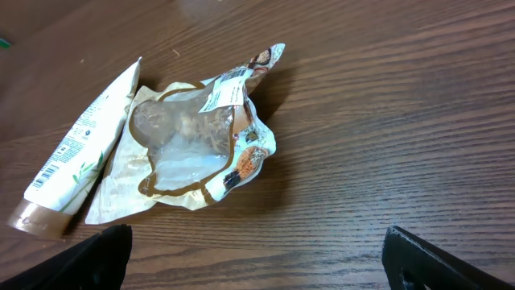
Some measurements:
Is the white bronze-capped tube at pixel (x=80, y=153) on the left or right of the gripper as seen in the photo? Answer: Left.
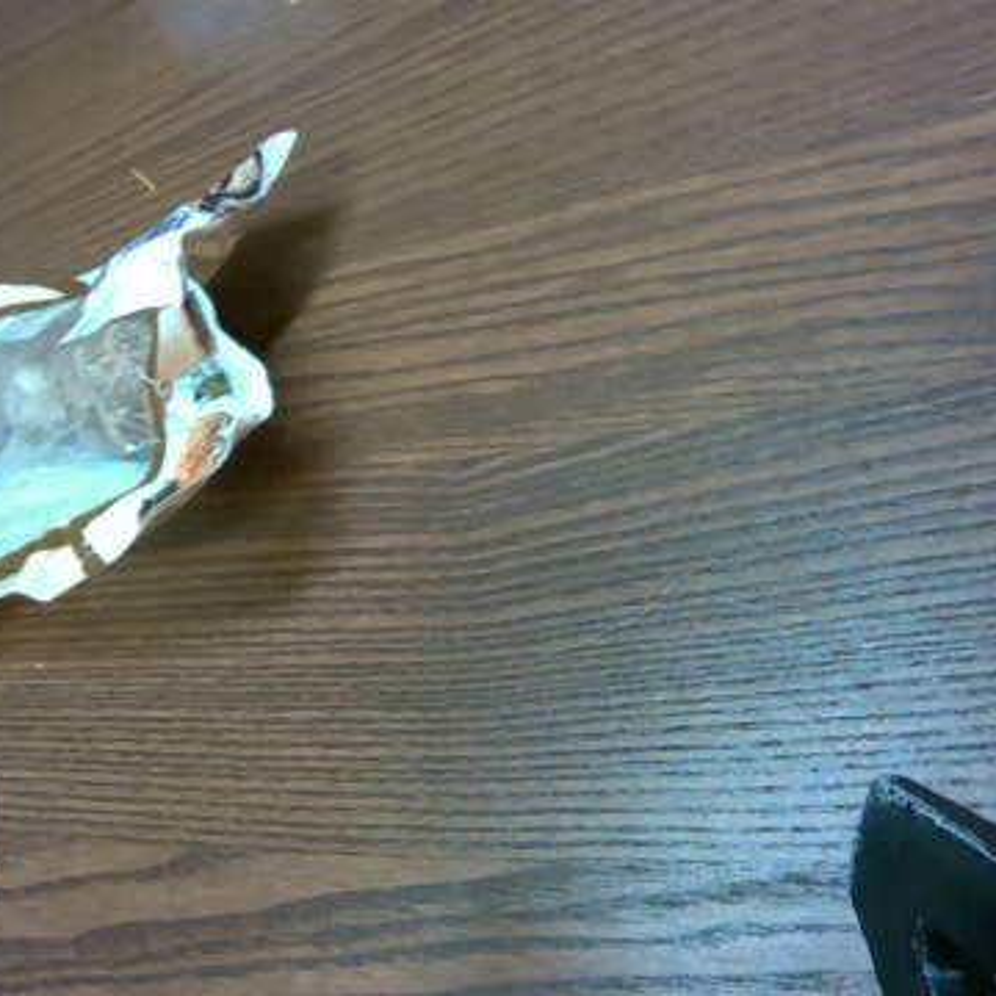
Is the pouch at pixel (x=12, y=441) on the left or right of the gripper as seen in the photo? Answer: Left.
